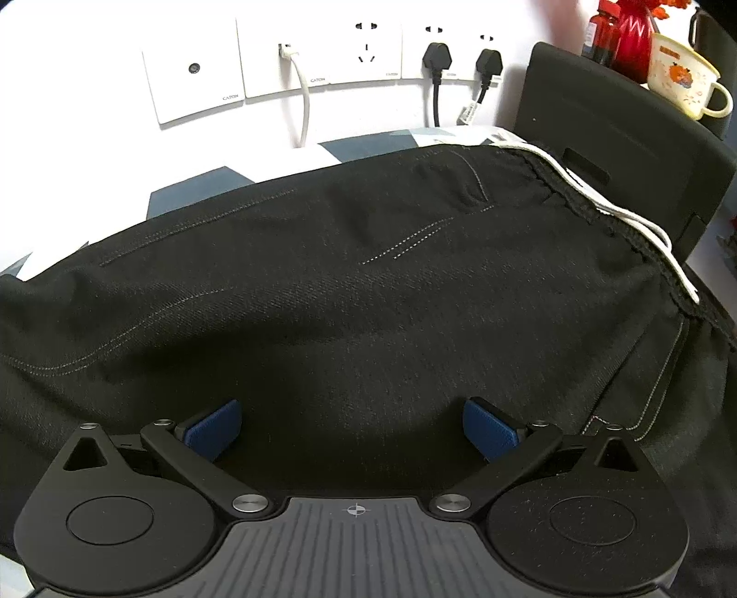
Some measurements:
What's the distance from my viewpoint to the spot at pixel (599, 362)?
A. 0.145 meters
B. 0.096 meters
A. 0.145 meters
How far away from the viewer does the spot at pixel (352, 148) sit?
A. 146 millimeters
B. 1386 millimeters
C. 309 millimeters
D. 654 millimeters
C. 309 millimeters
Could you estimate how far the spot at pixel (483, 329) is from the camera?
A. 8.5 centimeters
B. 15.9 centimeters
B. 15.9 centimeters
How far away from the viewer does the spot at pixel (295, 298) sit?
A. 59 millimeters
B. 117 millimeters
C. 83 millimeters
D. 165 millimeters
D. 165 millimeters
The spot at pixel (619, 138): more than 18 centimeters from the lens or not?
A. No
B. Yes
B. Yes
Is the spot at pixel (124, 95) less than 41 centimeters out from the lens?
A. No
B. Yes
B. Yes
